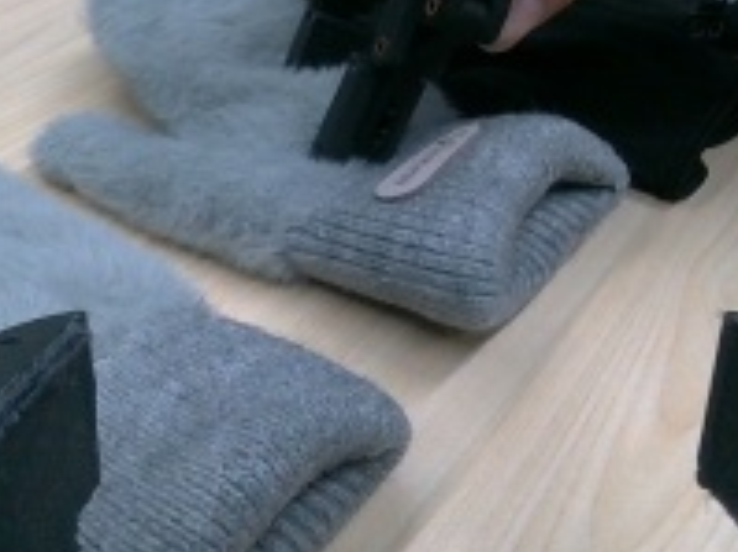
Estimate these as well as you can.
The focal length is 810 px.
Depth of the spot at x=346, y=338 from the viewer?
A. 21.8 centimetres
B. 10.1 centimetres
A. 21.8 centimetres
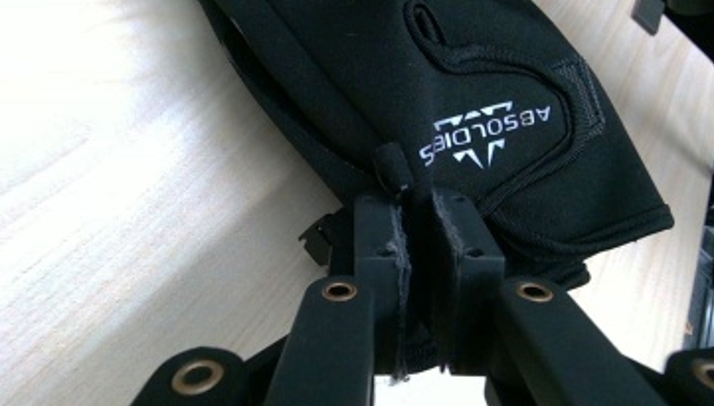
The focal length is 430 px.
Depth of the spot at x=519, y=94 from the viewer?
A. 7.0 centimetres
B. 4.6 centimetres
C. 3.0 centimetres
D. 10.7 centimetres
D. 10.7 centimetres
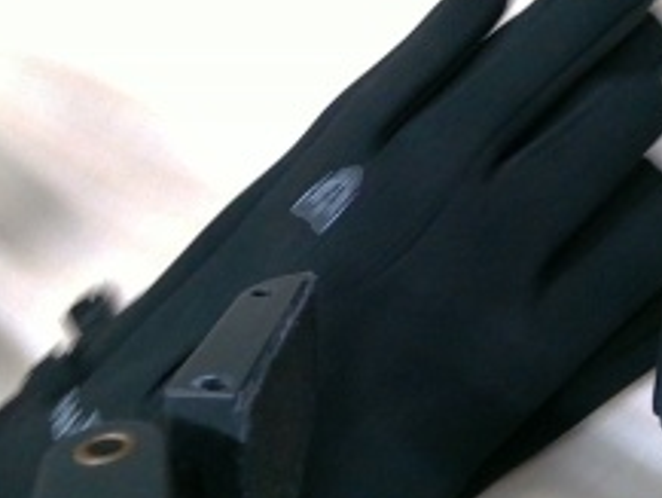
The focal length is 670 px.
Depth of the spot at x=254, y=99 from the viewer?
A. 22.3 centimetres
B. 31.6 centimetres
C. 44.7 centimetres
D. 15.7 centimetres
A. 22.3 centimetres
